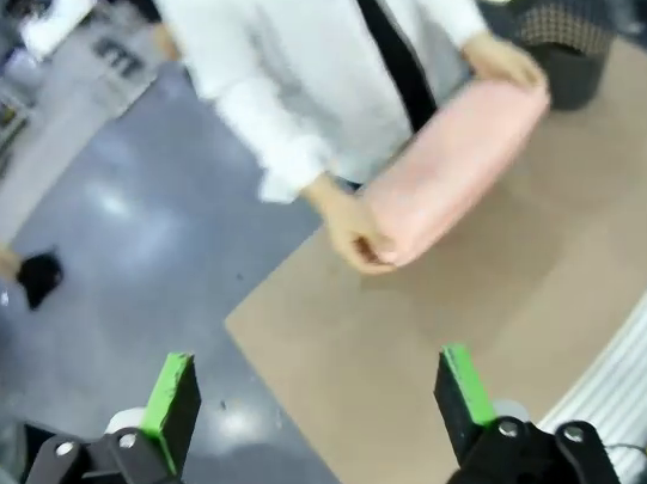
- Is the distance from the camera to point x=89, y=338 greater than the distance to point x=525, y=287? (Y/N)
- Y.
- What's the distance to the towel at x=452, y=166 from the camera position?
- 645 mm.
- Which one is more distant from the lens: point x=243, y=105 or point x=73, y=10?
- Point x=73, y=10.
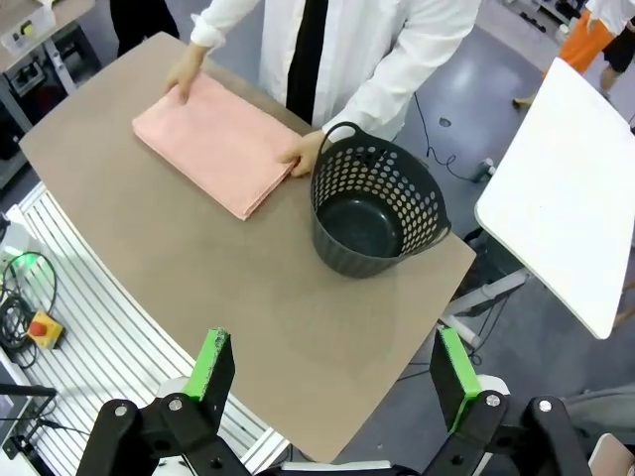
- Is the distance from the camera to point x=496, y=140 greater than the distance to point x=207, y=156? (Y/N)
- Y.
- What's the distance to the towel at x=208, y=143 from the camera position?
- 808 mm.
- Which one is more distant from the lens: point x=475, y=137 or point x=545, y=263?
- Point x=475, y=137.
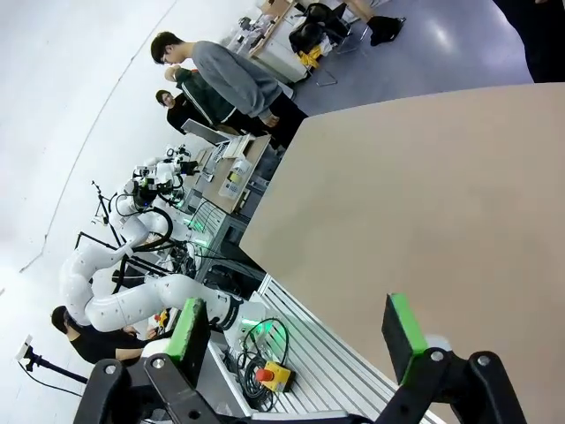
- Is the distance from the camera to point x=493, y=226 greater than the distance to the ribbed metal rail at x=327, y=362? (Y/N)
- N.
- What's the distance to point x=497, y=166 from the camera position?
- 461 mm.
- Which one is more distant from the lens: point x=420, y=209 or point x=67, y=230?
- Point x=67, y=230.
